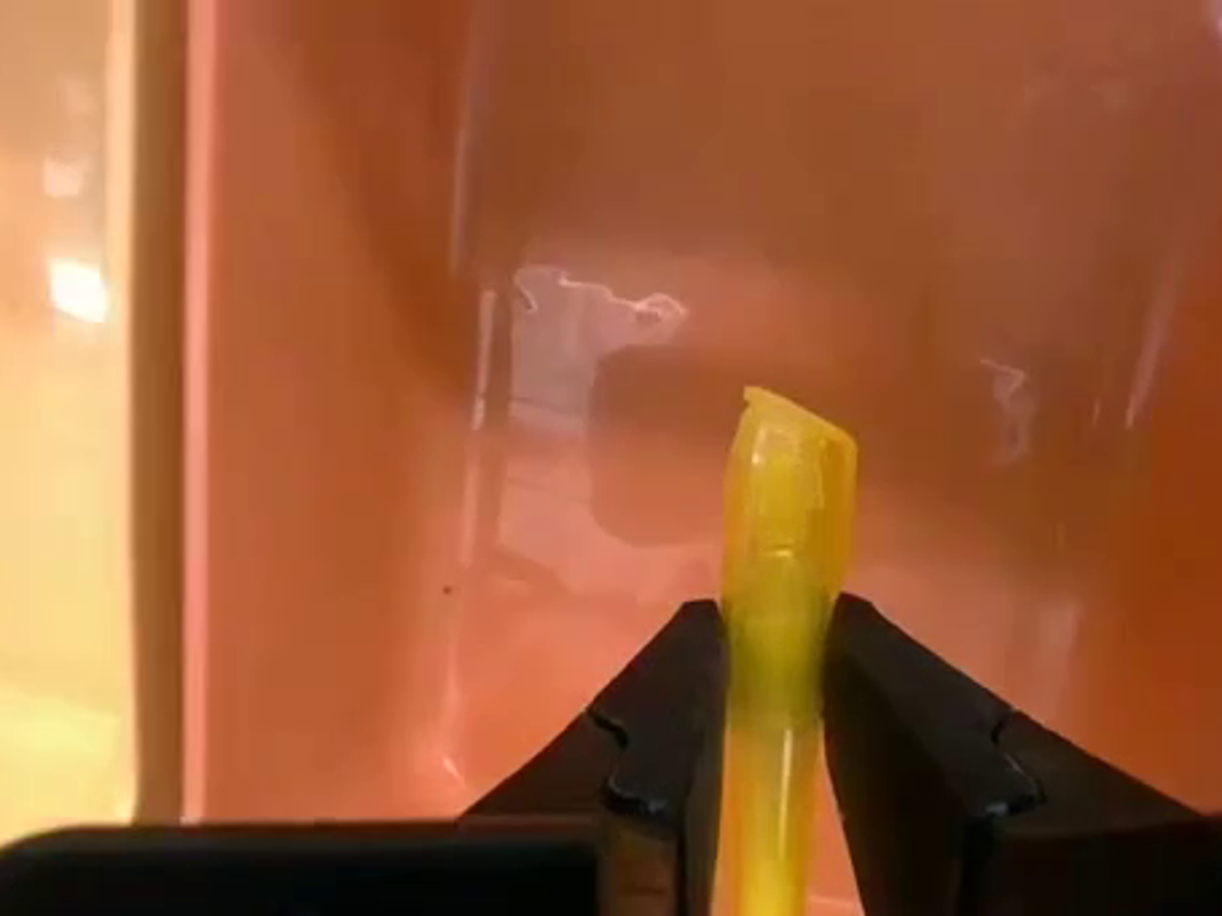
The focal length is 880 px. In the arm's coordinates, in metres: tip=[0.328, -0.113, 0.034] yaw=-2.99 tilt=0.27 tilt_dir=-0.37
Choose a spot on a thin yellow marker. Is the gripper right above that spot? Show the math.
Thin yellow marker: pixel (777, 581)
Where the gripper would land: (770, 636)
Error right in the image ≈ 0.001 m
Error up in the image ≈ 0.008 m
Image right, in the arm's axes = (cos(yaw), sin(yaw)) = (cos(-2.99), sin(-2.99)) = (-0.989, -0.151)
Image up, in the arm's axes = (-sin(yaw), cos(yaw)) = (0.151, -0.989)
Move = error right * image right + error up * image up = 0.001 * (-0.989, -0.151) + 0.008 * (0.151, -0.989) = (0.000, -0.008) m
Goal = tip + move = (0.328, -0.113) + (0.000, -0.008) = (0.328, -0.121) m
Length of the move = sqrt(0.000^2 + (-0.008)^2) = 0.008 m
Lined up (within 0.02 m)? 0.008 < 0.02, so yes
